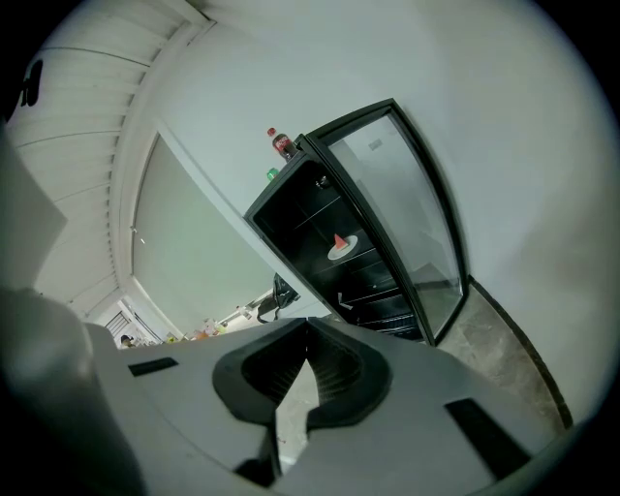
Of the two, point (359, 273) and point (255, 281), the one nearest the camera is point (359, 273).
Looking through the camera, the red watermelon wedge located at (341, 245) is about 66.4 centimetres away.
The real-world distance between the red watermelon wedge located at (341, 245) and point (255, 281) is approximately 107.6 centimetres.
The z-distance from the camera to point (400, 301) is 76.9 centimetres.
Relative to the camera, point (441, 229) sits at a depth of 51.0 centimetres.
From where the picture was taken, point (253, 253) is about 122.8 centimetres away.
